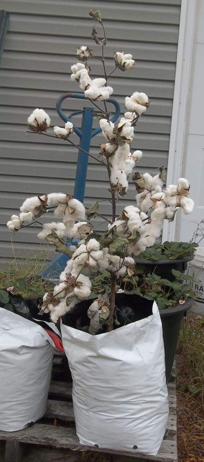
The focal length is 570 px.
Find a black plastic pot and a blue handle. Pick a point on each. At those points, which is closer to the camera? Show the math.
Black plastic pot: at (172, 332), depth ≈ 202.8 cm
Blue handle: at (74, 113), depth ≈ 232.8 cm
Depths: 202.8 < 232.8
Answer: black plastic pot
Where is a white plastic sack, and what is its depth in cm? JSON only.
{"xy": [119, 385], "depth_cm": 157.8}
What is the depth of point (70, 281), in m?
1.515
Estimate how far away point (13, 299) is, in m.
1.896
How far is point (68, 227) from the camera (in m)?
1.591
